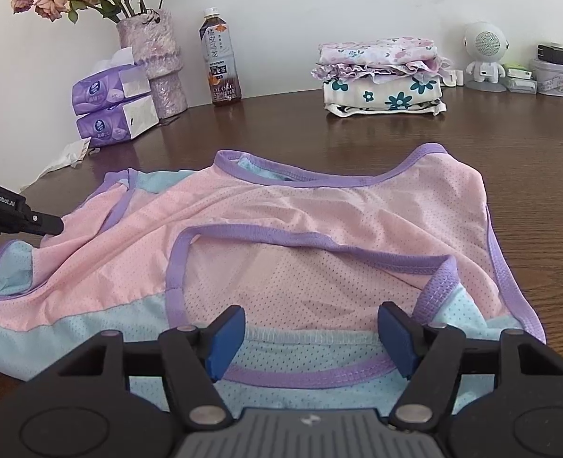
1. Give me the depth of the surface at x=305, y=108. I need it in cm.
Measured from the camera, the surface at x=305, y=108 is 54.6 centimeters away.
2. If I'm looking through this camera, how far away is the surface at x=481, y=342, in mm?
From the viewpoint of this photo, the surface at x=481, y=342 is 81 millimeters away.
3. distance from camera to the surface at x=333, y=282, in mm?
Along the camera's viewing axis, the surface at x=333, y=282 is 191 millimeters out.
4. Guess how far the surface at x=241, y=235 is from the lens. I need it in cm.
The distance between the lens and the surface at x=241, y=235 is 23.7 centimeters.
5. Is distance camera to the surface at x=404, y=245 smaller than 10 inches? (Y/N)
Y.
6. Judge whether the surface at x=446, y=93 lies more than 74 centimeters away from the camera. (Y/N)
N.
